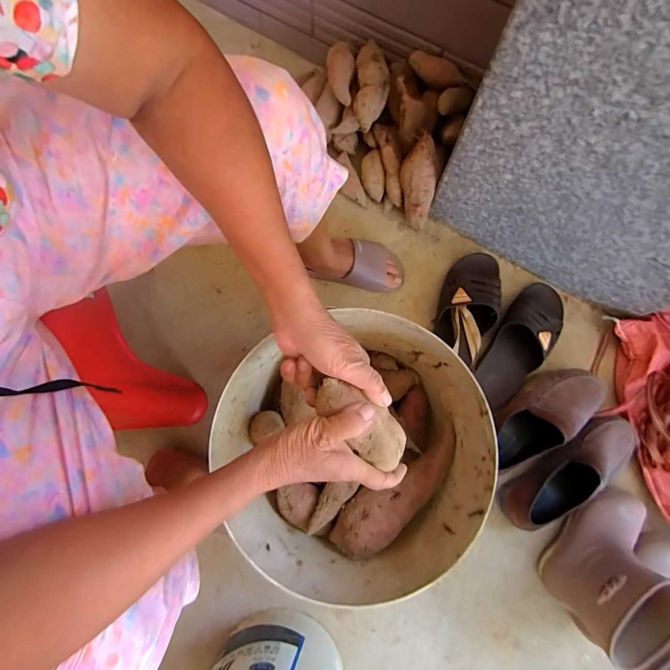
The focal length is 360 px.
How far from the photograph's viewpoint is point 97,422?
369 millimetres

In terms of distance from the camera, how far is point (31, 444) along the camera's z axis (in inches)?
11.97

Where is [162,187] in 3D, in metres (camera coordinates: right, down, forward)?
(-0.161, -0.138, 0.337)

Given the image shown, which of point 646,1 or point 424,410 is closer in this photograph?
point 646,1

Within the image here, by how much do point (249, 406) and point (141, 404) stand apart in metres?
0.183

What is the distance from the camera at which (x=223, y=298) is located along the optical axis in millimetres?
746

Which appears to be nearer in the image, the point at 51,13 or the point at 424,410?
the point at 51,13

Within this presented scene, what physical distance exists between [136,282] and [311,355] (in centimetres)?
60.6

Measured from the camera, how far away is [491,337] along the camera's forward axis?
68.0 cm

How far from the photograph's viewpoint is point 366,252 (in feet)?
2.286

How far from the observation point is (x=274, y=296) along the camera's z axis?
0.305 metres

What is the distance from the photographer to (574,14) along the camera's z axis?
347 millimetres

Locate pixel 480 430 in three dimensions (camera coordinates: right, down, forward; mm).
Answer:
(166, 109, 411)

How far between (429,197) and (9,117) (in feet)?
1.965

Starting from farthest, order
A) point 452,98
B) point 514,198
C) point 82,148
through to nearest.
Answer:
point 452,98 > point 514,198 > point 82,148

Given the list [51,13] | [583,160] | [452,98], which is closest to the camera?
[51,13]

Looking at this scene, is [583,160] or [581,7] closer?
[581,7]

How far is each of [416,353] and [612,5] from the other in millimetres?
393

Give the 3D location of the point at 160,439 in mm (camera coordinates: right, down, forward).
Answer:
(-326, 195, 670)

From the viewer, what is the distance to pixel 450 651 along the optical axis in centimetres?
60.9

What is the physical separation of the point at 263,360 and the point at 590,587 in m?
0.559

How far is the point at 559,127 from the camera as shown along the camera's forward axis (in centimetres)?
45.0

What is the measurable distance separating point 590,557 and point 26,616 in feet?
2.215
